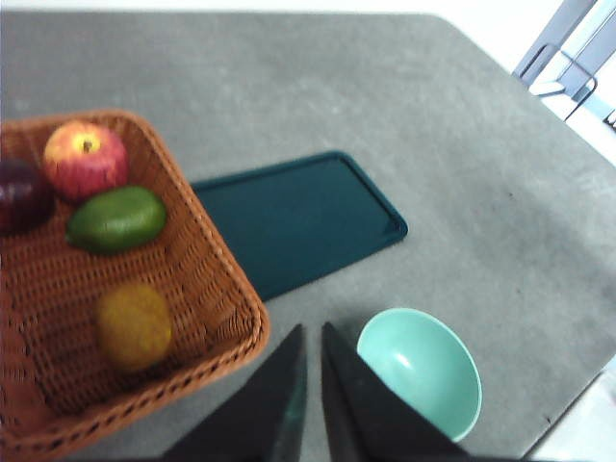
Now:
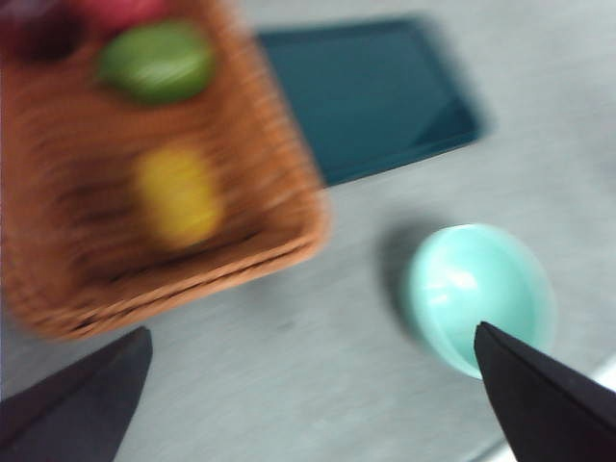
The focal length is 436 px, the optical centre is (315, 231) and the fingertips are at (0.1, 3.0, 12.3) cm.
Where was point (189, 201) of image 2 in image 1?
[144, 328]
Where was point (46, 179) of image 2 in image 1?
[19, 330]
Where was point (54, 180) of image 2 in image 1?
[25, 330]
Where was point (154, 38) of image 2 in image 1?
[116, 199]
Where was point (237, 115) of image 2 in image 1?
[186, 250]
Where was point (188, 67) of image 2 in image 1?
[143, 219]
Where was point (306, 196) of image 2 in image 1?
[247, 306]
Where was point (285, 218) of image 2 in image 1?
[230, 331]
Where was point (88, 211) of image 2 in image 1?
[55, 352]
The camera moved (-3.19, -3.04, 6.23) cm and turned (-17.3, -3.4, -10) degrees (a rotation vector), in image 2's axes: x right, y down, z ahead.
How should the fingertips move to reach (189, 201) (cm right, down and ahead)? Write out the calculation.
Same point in image 1: (144, 328)
Lens distortion: small
With the camera's turn undone = (144, 328) rotated by (17.3, 3.4, 10) degrees = (173, 167)
Disparity in y = 167 − 201 = -34 px
Pixels from centre = 167 − 231 = -64 px
Depth = (focal length × move down − pixels from centre × move ahead) ÷ disparity = (436 × (-3.04) − (-64) × 6.23) ÷ (-34) = (-1325.44 − (-398.72)) ÷ (-34) = -926.72 ÷ (-34) = 27.3 cm
Right of the camera = (x − centre x) × depth ÷ focal length = (189 − 315) × 27.3 ÷ 436 = -7.9 cm
Down from the camera = (y − centre y) × depth ÷ focal length = (201 − 231) × 27.3 ÷ 436 = -1.9 cm
Offset = (right, down, depth) − fingertips = (-7.9, -1.9, 27.3) − (0.1, 3.0, 12.3) = (-8.0, -4.9, 15.0) cm
If I closed now, would that point be between the fingertips? no
